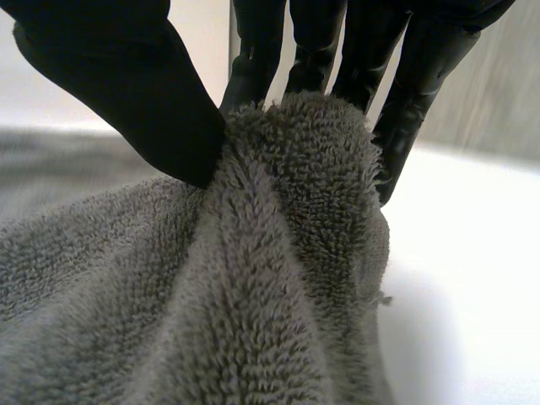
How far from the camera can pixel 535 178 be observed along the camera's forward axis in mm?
455

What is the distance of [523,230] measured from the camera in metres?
0.28

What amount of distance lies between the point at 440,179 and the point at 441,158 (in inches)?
5.45

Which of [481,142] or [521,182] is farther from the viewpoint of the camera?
[481,142]

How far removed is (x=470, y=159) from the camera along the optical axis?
1.742 ft

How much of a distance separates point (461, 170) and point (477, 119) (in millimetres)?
138

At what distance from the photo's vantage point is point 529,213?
0.32m

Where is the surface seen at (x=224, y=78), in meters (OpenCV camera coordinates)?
(-0.108, -0.310, 0.851)

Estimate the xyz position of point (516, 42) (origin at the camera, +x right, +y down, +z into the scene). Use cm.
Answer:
(37.1, -23.4, 48.9)

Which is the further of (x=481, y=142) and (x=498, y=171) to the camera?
(x=481, y=142)

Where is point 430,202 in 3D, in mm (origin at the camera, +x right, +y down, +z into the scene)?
(165, 3, 335)

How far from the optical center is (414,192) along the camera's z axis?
1.190 feet

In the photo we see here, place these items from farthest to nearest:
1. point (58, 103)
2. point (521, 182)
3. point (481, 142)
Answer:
point (58, 103) > point (481, 142) > point (521, 182)

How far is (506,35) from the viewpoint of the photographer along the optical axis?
494mm

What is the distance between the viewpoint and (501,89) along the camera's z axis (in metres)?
0.51

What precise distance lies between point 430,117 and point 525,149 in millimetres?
151

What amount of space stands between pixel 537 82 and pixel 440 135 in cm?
14.9

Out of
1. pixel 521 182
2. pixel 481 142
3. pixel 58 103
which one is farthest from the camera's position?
pixel 58 103

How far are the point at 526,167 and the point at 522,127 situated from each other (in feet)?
0.20

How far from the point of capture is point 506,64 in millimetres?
503

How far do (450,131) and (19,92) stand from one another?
2.868ft

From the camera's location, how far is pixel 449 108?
0.57m
